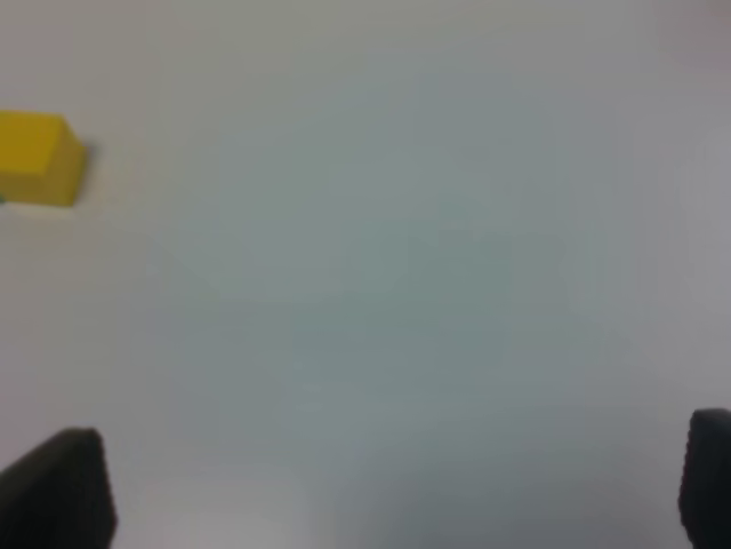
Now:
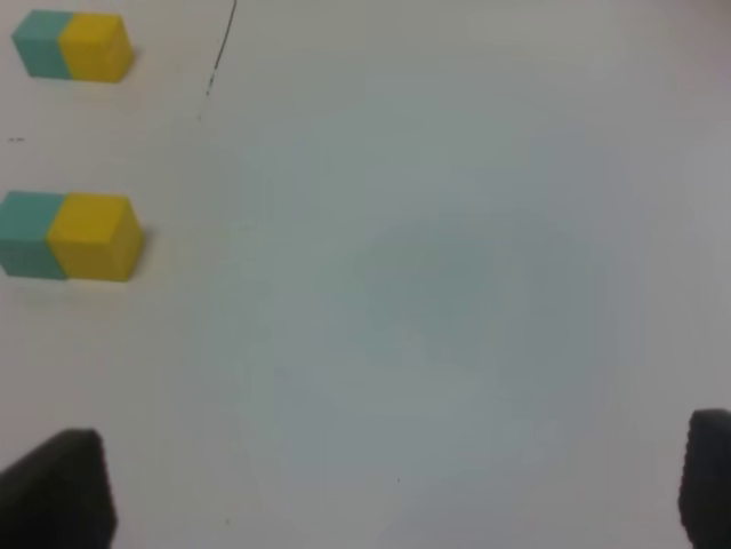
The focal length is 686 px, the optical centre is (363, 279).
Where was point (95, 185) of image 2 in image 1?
[27, 82]
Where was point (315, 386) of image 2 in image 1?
[281, 335]
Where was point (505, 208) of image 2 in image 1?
[492, 124]
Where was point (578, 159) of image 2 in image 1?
[577, 62]
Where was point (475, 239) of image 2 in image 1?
[457, 163]
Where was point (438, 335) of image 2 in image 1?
[411, 279]
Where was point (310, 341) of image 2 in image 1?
[275, 284]
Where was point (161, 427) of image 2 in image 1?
[119, 379]
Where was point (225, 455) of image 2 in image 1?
[187, 412]
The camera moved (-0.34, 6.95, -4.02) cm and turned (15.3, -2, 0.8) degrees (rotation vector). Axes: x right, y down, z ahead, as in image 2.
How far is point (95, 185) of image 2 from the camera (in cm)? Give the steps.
In image 1: (27, 82)
Lens distortion: small
With the camera's turn undone = (27, 82) rotated by (-15.3, 2, -0.8) degrees = (67, 276)
Shift in y = 276 - 185 = 91 px
Pixels from centre = 276 - 279 = -3 px
Depth = (focal length * move down - pixels from centre * move ahead) / shift = (686 * 6.95 - (-3) * (-4.02)) / 91 = (4767.7 - 12.06) / 91 = 4755.64 / 91 = 52.3 cm
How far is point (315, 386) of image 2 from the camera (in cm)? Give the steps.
In image 1: (281, 335)
Lens distortion: small
With the camera's turn undone = (281, 335) rotated by (-15.3, 2, -0.8) degrees = (303, 529)
Shift in y = 529 - 386 = 143 px
Pixels from centre = 529 - 279 = 250 px
Depth = (focal length * move down - pixels from centre * move ahead) / shift = (686 * 6.95 - 250 * (-4.02)) / 143 = (4767.7 - (-1005)) / 143 = 5772.7 / 143 = 40.4 cm
